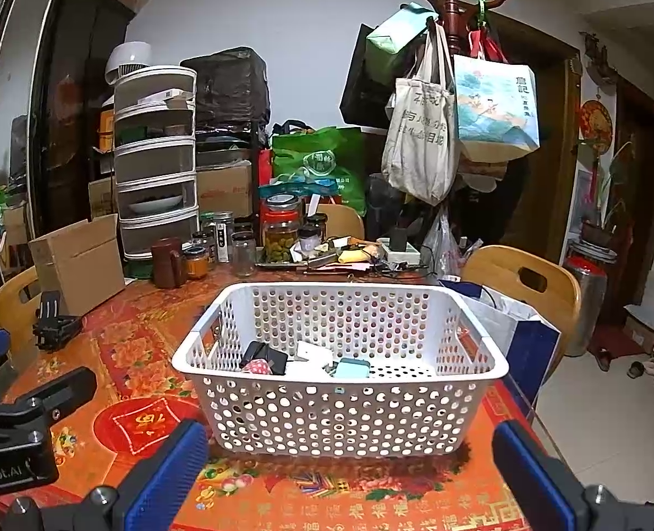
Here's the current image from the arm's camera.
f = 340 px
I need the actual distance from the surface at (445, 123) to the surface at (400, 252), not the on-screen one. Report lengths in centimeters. Approximately 45.2 cm
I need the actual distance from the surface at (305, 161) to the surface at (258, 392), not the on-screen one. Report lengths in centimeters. Approximately 129.4 cm
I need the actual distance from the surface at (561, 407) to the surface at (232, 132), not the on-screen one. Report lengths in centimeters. Approximately 209.6 cm
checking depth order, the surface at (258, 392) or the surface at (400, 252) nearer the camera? The surface at (258, 392)
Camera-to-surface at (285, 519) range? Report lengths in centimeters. Approximately 24.2 cm
